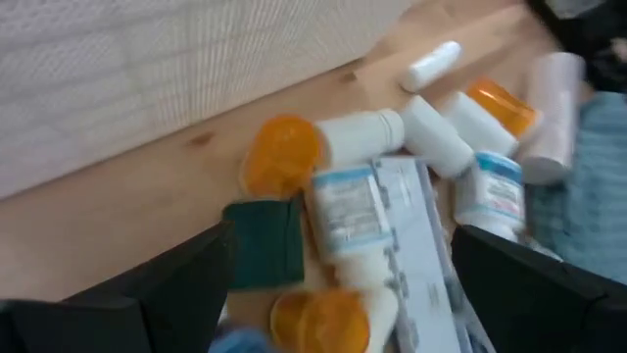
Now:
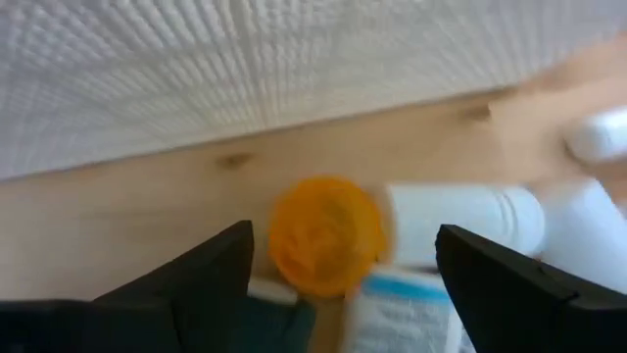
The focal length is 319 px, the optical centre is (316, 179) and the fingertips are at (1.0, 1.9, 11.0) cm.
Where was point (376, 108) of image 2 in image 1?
[289, 83]
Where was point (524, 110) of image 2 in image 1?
[373, 70]
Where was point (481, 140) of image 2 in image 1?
[355, 93]
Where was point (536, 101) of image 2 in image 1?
[378, 64]
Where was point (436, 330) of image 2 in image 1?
[366, 191]
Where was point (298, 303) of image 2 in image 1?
[290, 198]
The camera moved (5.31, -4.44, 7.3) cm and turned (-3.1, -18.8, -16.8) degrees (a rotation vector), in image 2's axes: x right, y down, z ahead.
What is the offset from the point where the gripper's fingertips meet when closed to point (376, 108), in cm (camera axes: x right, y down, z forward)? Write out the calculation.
Match in image 1: (289, 83)
Lens distortion: small
Corrected for the turn = (289, 83) rotated by (3.1, 18.8, 16.8) degrees = (428, 71)
Shift in x = 428 − 376 = 52 px
Pixels from centre = 428 − 316 = 112 px
Depth = (focal length × move right − pixels from centre × move ahead) ÷ shift = (319 × 5.31 − 112 × 7.3) ÷ 52 = (1693.89 − 817.6) ÷ 52 = 876.29 ÷ 52 = 16.9 cm
Right of the camera = (x − centre x) × depth ÷ focal length = (376 − 316) × 16.9 ÷ 319 = 3.2 cm
Down from the camera = (y − centre y) × depth ÷ focal length = (108 − 179) × 16.9 ÷ 319 = -3.8 cm
Offset = (right, down, depth) − fingertips = (3.2, -3.8, 16.9) − (1.0, 1.9, 11.0) = (2.2, -5.7, 5.9) cm
Would closing now pinch that exact spot? no
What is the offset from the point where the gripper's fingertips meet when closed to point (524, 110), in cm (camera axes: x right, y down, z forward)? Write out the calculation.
Match in image 1: (373, 70)
Lens distortion: small
Corrected for the turn = (373, 70) rotated by (3.1, 18.8, 16.8) degrees = (532, 75)
Shift in y = 75 − 110 = -35 px
Pixels from centre = 75 − 179 = -104 px
Depth = (focal length × move down − pixels from centre × move ahead) ÷ shift = (319 × (-4.44) − (-104) × 7.3) ÷ (-35) = (-1416.36 − (-759.2)) ÷ (-35) = -657.16 ÷ (-35) = 18.8 cm
Right of the camera ≈ 12.4 cm
Down from the camera ≈ -4.2 cm
Offset = (right, down, depth) − fingertips = (12.4, -4.2, 18.8) − (1.0, 1.9, 11.0) = (11.4, -6.1, 7.8) cm
Would closing now pinch that exact spot? no
